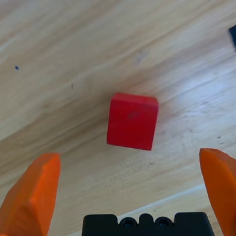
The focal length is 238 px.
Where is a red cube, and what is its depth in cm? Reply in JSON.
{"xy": [132, 120], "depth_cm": 19.7}
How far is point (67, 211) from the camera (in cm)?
28.4
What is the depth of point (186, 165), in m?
0.248
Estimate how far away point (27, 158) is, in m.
0.266
